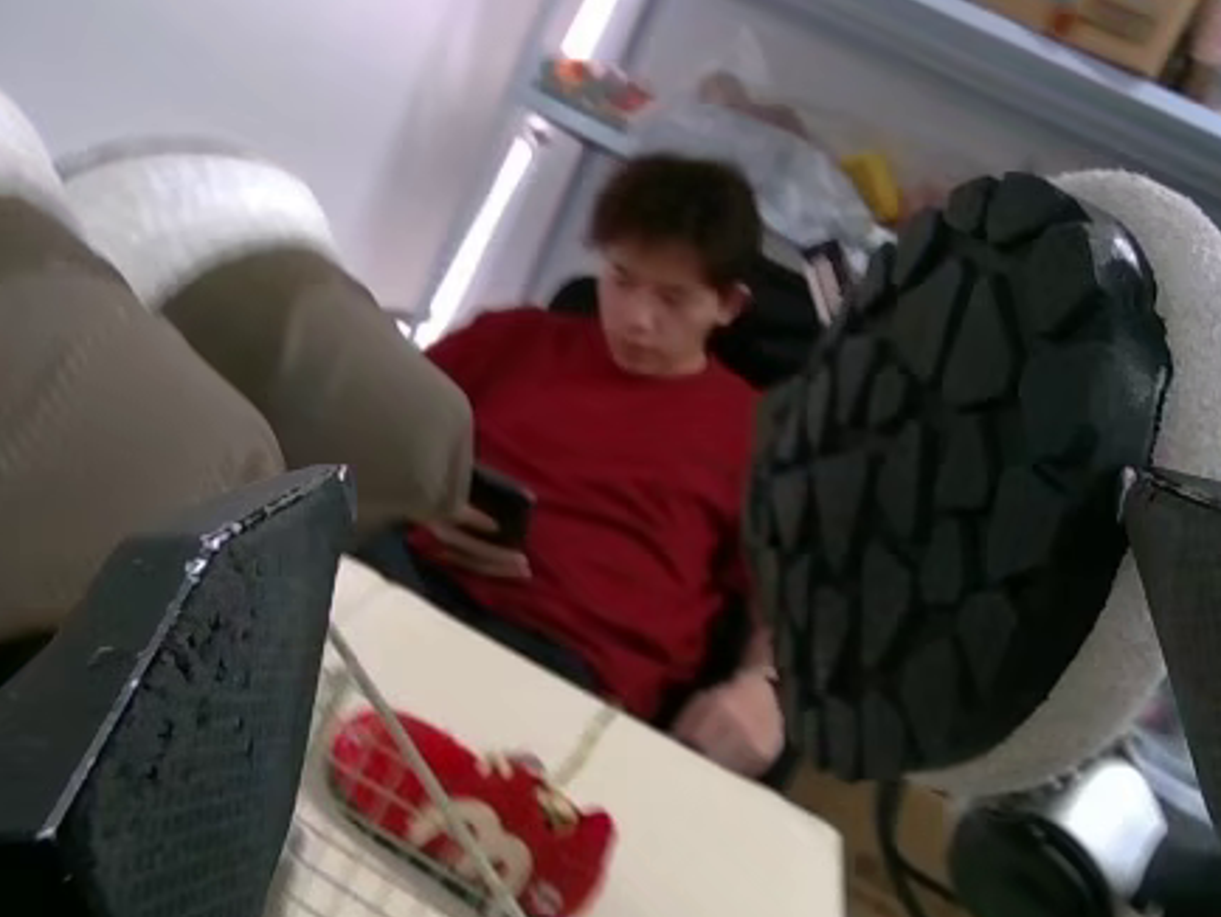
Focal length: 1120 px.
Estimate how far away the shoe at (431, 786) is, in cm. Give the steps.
Actual size ≈ 15.6 cm
Edge pixels: (335, 731), (601, 883)
Size in the image = sqrt((601 - 335)^2 + (883 - 731)^2) = 306 px
Depth = focal length * actual size / size in the image = 1120 * 15.6 / 306 = 57.1 cm
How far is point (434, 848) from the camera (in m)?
0.519
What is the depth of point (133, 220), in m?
0.223
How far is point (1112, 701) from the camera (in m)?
0.113
